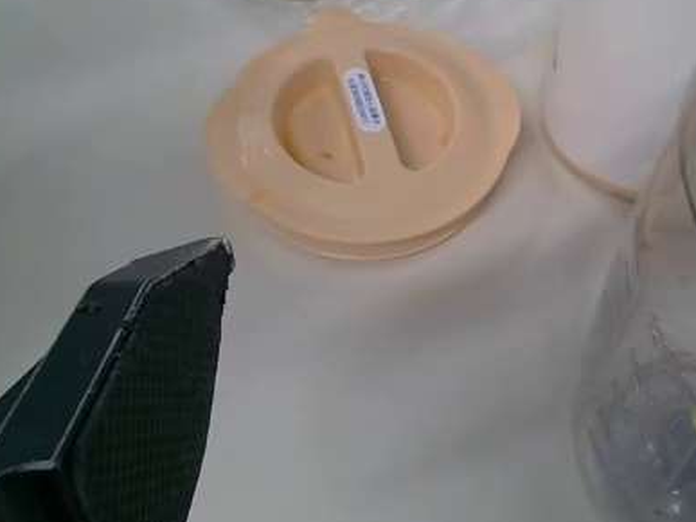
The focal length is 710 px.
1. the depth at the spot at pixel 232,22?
0.377 m
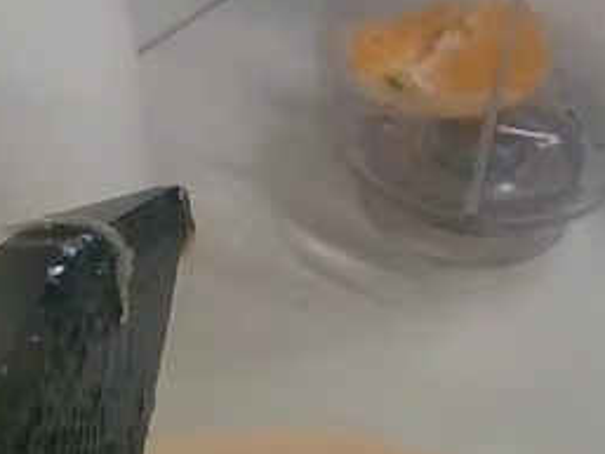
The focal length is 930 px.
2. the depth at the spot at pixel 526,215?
0.263 m
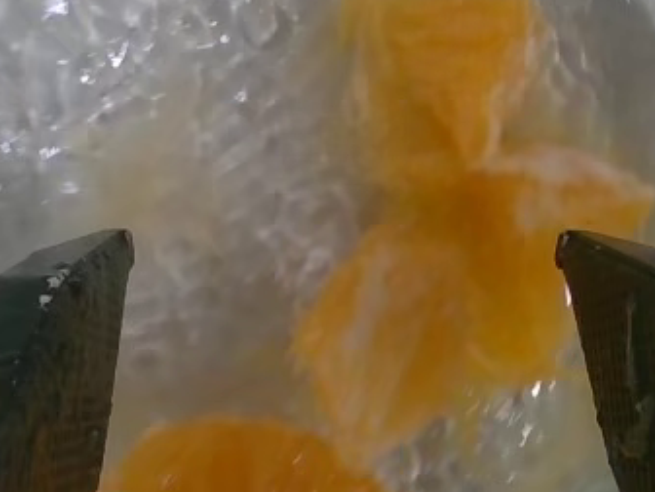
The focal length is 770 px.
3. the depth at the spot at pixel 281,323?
0.142 m
